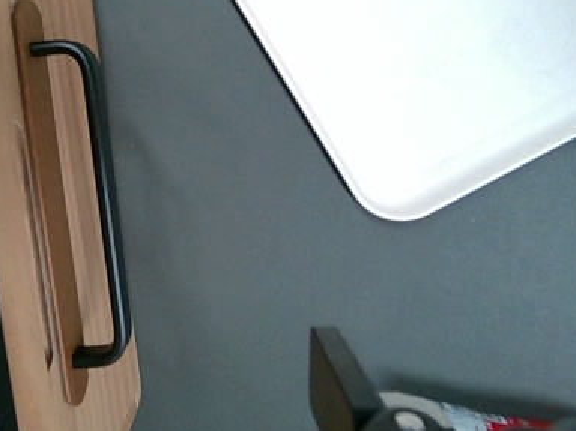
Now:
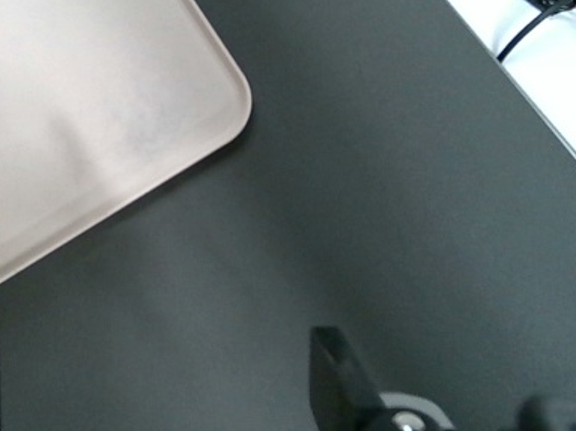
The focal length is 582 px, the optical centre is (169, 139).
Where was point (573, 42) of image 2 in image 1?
out of view
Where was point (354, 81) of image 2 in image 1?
out of view
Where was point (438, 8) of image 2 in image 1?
out of view
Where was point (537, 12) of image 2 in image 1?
out of view
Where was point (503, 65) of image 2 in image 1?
out of view
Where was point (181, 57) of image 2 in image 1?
out of view
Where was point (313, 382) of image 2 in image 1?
on the gripper
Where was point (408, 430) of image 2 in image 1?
on the gripper
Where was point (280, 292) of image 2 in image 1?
out of view
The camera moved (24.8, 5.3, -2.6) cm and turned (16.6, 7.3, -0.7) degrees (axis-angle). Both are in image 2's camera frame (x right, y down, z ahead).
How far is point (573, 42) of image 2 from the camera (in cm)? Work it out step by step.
In image 1: out of view, so can't triangulate
Depth ≈ 42.7 cm
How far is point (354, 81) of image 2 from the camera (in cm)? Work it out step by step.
In image 1: out of view, so can't triangulate
Depth ≈ 41.4 cm
